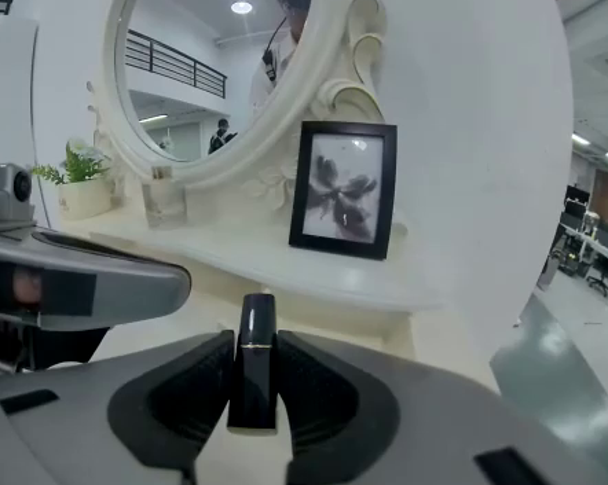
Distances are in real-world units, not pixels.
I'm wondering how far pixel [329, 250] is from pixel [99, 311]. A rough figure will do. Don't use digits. twenty-two centimetres
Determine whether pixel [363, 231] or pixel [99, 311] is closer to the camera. pixel [99, 311]
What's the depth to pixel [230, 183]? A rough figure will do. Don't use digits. thirty centimetres
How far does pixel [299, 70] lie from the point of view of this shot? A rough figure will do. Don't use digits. twenty-one centimetres
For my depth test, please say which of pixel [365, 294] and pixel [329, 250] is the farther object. pixel [329, 250]
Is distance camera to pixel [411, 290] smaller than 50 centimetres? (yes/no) yes
